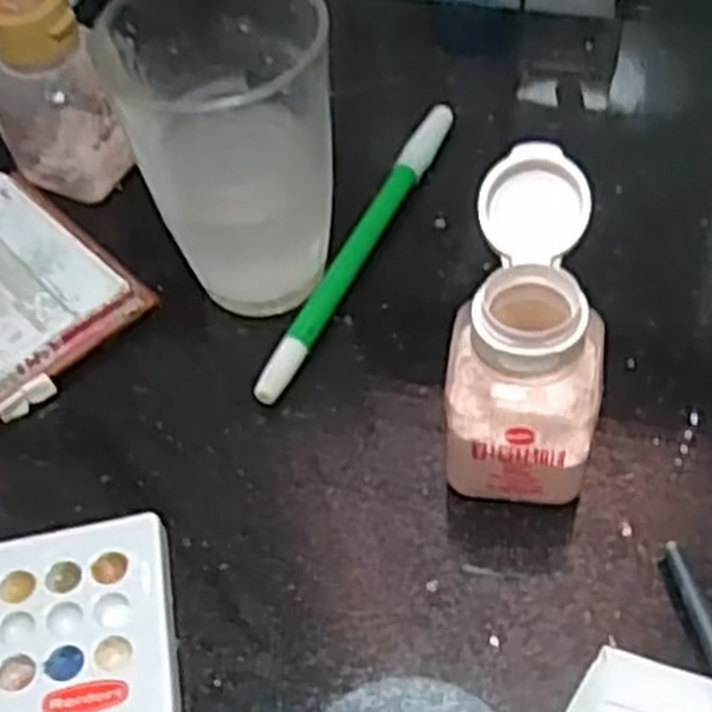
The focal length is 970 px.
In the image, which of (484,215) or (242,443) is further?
(242,443)

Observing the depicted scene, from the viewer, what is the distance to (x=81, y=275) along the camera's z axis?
0.345 m

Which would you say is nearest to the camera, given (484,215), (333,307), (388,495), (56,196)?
(484,215)

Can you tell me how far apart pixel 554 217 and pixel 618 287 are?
82 millimetres

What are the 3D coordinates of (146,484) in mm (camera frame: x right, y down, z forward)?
(-67, 42, 305)

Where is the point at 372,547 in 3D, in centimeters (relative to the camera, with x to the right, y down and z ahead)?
(0.5, 5.8, 28.4)

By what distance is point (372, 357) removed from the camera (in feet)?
1.078

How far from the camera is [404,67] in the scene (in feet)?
1.554

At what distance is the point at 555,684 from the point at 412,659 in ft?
0.130

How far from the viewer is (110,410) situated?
1.073 feet

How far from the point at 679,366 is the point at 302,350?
0.123 meters

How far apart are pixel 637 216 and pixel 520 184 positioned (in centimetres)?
10.6

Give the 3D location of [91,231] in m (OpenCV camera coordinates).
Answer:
(-0.098, -0.044, 0.368)

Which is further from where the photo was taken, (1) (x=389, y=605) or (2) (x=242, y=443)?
(2) (x=242, y=443)

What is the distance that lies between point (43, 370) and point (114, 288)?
0.037 meters

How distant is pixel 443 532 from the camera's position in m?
0.285

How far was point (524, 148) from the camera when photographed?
269 millimetres

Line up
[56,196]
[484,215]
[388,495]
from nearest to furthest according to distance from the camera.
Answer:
[484,215] → [388,495] → [56,196]

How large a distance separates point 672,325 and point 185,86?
0.176 m

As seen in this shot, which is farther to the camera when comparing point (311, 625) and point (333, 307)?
point (333, 307)

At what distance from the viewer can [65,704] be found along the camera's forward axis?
25.0 centimetres

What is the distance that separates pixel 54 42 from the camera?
34.3cm

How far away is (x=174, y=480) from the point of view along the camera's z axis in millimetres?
306
